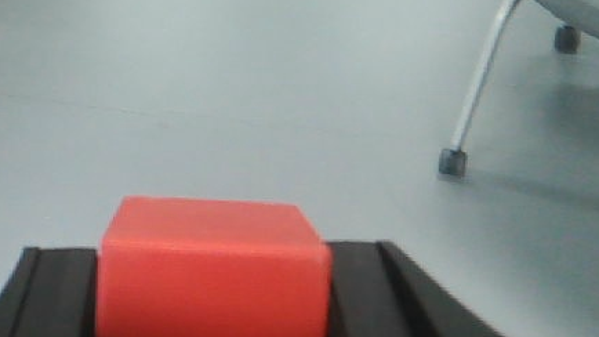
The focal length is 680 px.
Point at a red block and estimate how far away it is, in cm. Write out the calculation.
Pixel: (214, 287)
Opposite edges: (97, 328), (325, 328)
Span in pixels = 325 - 97 = 228 px
Real span ≈ 3.2 cm
Distance = focal length · real span / span in pixels = 680 · 3.2 / 228 = 9.5 cm
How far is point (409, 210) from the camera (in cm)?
121.8
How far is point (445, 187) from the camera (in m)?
1.244
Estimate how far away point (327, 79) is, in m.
1.495
